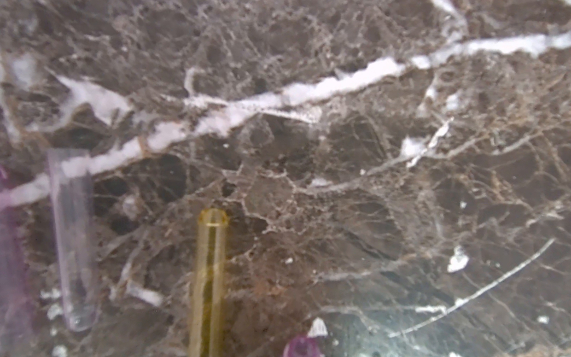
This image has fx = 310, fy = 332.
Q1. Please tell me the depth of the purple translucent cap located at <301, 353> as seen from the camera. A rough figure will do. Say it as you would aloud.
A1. Eight centimetres.

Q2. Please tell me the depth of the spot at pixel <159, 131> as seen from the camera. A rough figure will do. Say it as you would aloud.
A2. Ten centimetres.

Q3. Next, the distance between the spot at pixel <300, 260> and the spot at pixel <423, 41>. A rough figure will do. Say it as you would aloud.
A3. Eight centimetres.

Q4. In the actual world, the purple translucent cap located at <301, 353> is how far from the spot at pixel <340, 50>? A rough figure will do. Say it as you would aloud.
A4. Nine centimetres.

